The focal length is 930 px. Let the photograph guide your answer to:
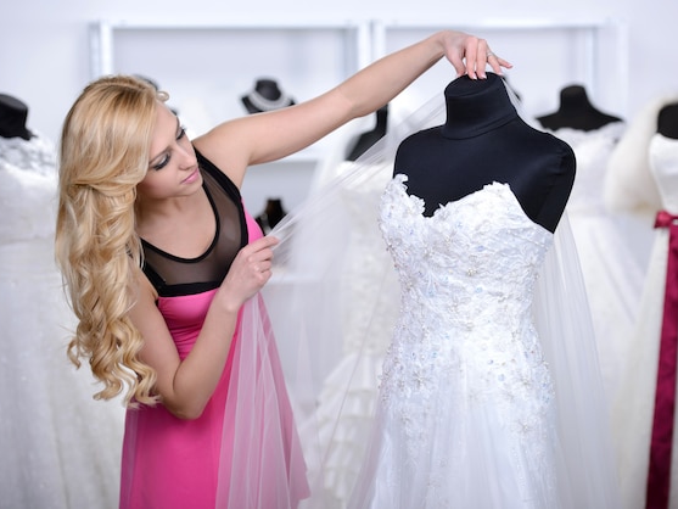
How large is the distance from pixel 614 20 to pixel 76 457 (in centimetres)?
335

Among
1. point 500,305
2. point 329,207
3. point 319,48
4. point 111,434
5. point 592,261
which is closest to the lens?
point 500,305

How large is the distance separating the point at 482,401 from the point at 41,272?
1.94 m

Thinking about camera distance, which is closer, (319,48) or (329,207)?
(329,207)

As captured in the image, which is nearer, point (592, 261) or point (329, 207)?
point (329, 207)

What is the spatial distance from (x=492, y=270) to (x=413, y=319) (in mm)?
180

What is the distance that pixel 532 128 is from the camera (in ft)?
5.50

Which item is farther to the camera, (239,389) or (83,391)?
(83,391)

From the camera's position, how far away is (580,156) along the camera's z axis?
3.72 metres

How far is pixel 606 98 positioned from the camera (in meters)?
4.72

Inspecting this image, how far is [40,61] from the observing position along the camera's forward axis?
437cm

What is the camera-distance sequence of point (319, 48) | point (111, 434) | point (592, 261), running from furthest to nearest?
point (319, 48) → point (592, 261) → point (111, 434)

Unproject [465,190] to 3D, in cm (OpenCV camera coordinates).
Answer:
(22, -11, 164)

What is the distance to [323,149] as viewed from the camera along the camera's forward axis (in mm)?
4344

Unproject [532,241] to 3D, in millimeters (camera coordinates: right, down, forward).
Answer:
(330, -22, 1589)

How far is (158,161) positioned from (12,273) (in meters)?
1.52

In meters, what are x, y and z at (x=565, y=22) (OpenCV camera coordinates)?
(1.11, -1.14, 4.58)

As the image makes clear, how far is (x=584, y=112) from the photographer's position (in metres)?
3.84

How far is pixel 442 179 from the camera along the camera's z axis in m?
1.68

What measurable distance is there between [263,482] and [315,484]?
0.11 m

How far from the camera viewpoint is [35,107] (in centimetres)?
439

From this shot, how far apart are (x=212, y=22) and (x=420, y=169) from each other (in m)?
2.78

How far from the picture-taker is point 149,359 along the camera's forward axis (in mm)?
1776
